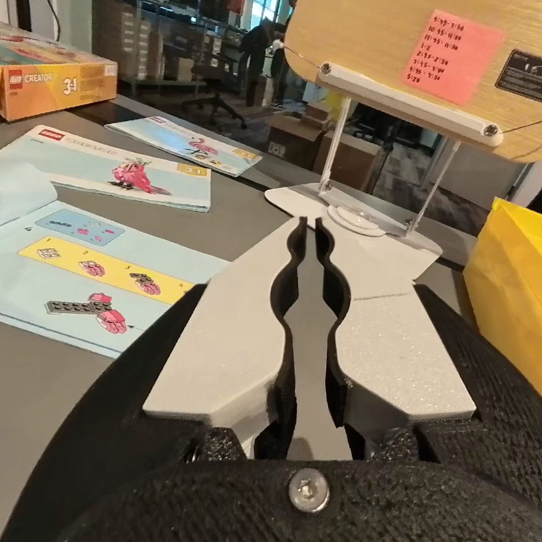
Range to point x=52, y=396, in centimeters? approx. 18.4 cm
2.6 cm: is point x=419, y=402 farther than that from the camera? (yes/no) yes
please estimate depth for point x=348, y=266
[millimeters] approx. 101 mm
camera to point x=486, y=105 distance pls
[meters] approx. 0.326 m
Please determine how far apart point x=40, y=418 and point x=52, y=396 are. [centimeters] approx. 1.1 cm
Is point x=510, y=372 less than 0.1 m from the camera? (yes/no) yes
